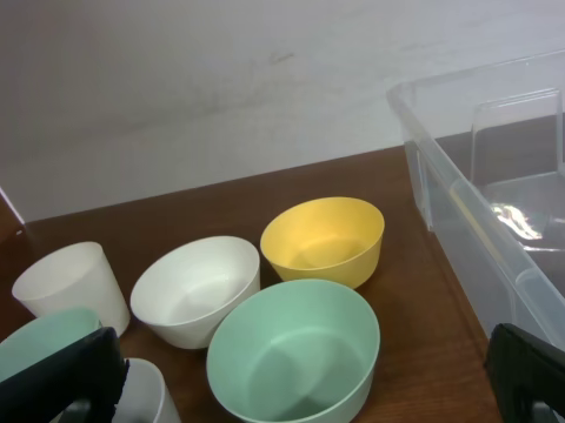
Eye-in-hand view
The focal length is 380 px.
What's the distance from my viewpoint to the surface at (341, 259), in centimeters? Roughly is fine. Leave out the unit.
39
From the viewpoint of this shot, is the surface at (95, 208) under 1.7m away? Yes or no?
yes
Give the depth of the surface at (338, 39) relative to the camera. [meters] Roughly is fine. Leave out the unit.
0.54
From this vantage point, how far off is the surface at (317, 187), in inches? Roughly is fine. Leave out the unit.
22
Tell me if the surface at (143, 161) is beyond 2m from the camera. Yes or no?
no
